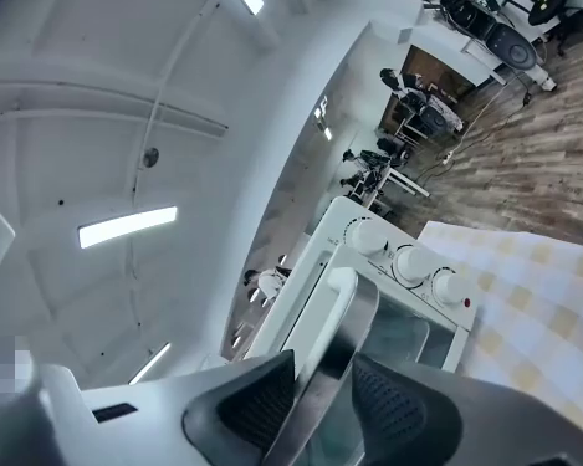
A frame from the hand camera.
How much further from the camera does the point at (x=163, y=229) appear to be than the point at (x=322, y=408)? Report lengths in feet.
10.4
Next: the point at (x=198, y=209) or the point at (x=215, y=117), which is closer to the camera?
point at (x=215, y=117)
If I drew a straight line from the point at (x=163, y=312) to the point at (x=495, y=286), how long would it be? Report lengths in feet.
17.9
distance from camera to the point at (x=163, y=312)? Report lengths in feet.
13.1
Estimate depth: the point at (x=495, y=286). Report lengths in feet.
0.6
What's the length of the vector from the point at (x=322, y=408) to the point at (x=163, y=229)? Report lengths in feet.
13.0
Kindly provide the distance between the point at (x=301, y=107) and the point at (x=198, y=209). Report lengths in feet.
8.3
From where this photo was taken, how far away is the point at (x=301, y=107)? Report lengths in feet.
9.1
